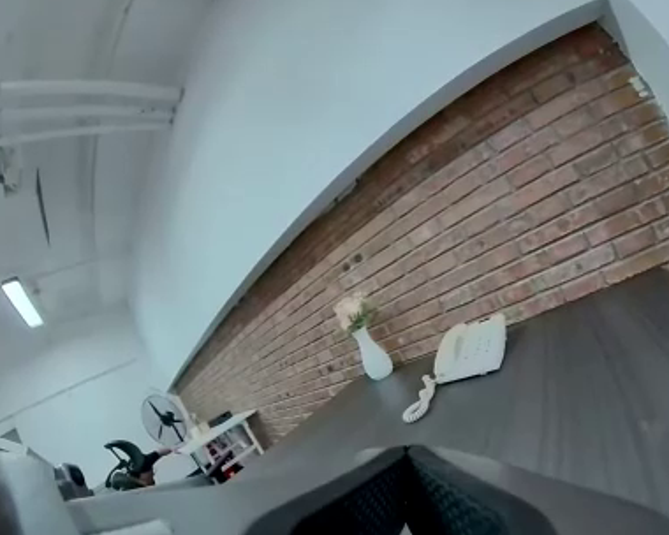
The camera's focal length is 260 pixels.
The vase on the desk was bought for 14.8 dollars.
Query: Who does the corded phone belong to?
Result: Can't tell from the photo.
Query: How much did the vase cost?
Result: 14.8 dollars.
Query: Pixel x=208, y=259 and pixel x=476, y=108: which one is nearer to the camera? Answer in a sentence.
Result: Comparing how far pixel x=208, y=259 and pixel x=476, y=108 are from the camera, the nearer is pixel x=476, y=108.
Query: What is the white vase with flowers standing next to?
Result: A white corded telephone.
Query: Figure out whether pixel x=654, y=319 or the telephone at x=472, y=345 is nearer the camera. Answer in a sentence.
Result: Measured from the camera, the closer of the telephone at x=472, y=345 and pixel x=654, y=319 is pixel x=654, y=319.
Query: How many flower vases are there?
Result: One.
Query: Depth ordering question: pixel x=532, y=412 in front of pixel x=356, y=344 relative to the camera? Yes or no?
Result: Yes
